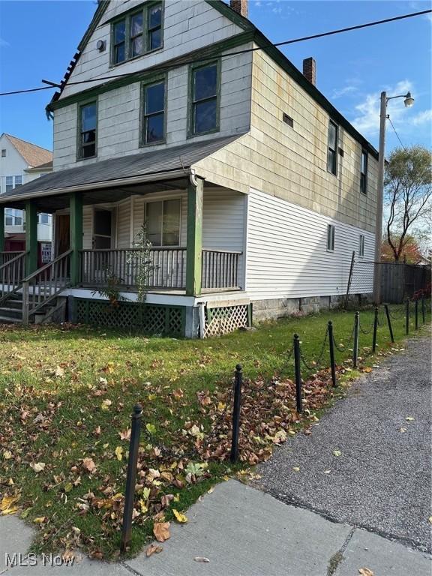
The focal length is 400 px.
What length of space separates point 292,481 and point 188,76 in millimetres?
11151

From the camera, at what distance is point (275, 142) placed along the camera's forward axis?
37.5ft

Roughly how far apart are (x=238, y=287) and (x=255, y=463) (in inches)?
272

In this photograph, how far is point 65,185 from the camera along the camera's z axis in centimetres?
1095

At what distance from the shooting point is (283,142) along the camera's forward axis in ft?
39.0

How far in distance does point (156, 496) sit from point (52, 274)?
933 centimetres

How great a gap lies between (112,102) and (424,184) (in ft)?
80.5

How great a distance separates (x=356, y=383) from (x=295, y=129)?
9.14m

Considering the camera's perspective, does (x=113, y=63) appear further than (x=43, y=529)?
Yes

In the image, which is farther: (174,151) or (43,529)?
(174,151)

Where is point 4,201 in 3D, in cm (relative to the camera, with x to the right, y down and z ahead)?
(-657, -270, 1241)

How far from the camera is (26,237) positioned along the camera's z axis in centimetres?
1209

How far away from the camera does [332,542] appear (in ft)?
8.52

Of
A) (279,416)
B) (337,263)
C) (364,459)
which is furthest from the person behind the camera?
(337,263)

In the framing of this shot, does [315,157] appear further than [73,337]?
Yes

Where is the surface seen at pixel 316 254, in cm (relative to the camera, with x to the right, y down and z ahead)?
(363, -120, 1433)

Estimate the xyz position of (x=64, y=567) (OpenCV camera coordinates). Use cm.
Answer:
(-92, 170, 243)

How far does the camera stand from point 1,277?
1348cm

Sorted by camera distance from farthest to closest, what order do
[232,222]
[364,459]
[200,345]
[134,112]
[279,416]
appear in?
1. [134,112]
2. [232,222]
3. [200,345]
4. [279,416]
5. [364,459]

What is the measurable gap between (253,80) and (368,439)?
920 cm

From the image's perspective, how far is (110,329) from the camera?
974 cm

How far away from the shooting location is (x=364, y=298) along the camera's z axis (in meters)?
18.8

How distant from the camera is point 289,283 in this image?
41.7ft
